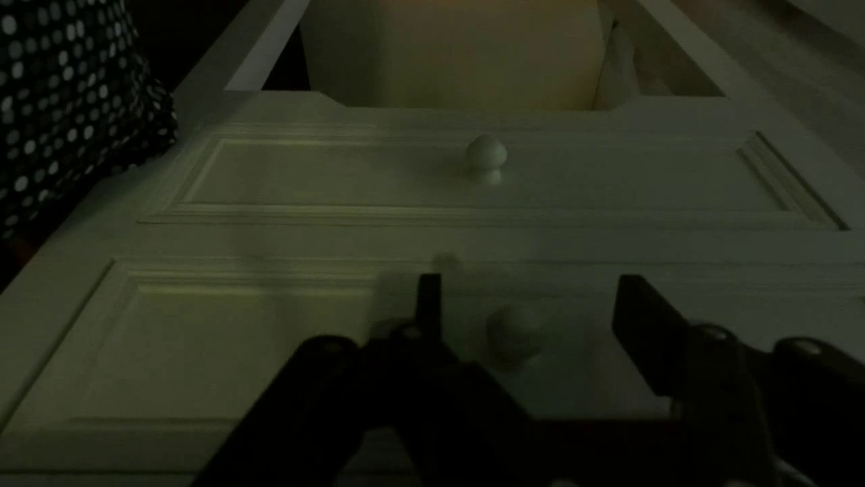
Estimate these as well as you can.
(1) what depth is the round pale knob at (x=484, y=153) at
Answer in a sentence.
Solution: It's 0.230 m away.
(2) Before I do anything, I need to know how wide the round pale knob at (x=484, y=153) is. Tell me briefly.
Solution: About 0.018 m, judging by the image.
